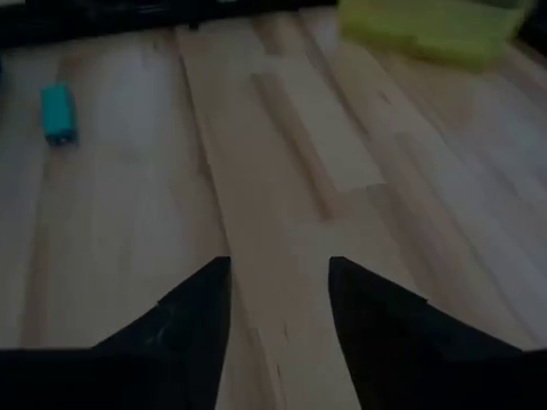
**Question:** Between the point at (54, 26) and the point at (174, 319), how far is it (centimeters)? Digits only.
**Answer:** 48.7

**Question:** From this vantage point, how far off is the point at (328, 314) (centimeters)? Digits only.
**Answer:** 23.2

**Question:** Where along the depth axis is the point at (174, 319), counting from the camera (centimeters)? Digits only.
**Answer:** 6.5

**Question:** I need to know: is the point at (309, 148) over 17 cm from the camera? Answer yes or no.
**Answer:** yes

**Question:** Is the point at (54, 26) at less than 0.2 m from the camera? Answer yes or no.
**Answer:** no

